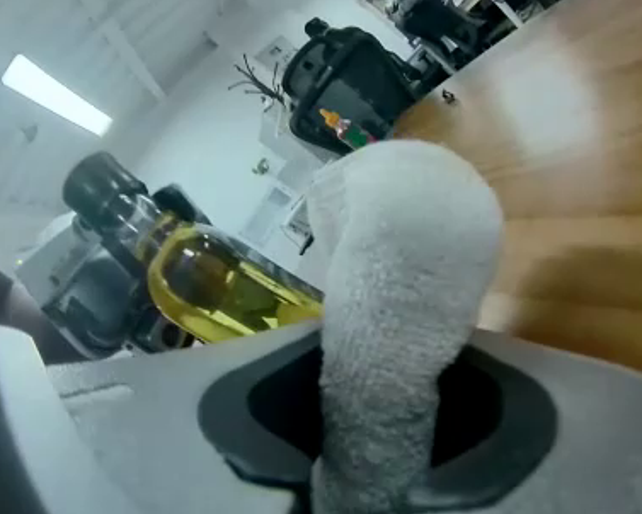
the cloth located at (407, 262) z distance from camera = 7.9cm
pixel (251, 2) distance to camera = 222.2cm
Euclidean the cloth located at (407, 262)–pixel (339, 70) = 98.8cm
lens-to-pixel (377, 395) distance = 9.1cm
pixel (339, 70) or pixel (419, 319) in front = pixel (419, 319)
